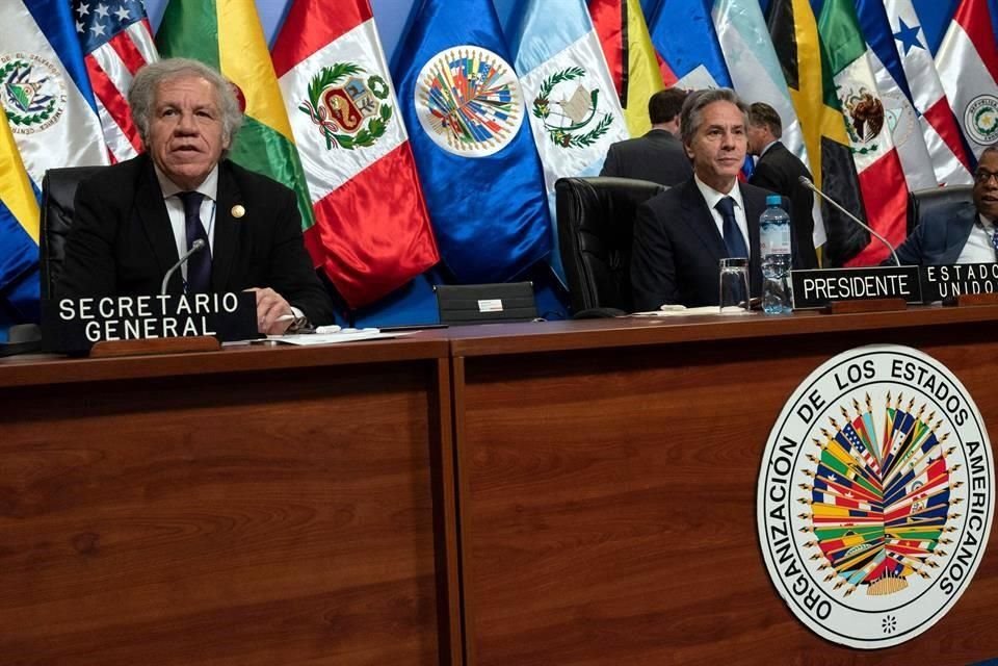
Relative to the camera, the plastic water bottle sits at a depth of 3.44 m.
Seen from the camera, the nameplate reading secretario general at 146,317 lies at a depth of 2.44 m.
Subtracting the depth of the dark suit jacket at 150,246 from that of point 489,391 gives -0.75 m.
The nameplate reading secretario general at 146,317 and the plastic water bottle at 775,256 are 1.48 m apart.
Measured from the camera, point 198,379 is 2.34 m away.
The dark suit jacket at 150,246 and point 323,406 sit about 0.96 m from each other.
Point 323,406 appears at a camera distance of 2.39 m.
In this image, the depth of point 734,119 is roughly 4.03 m.
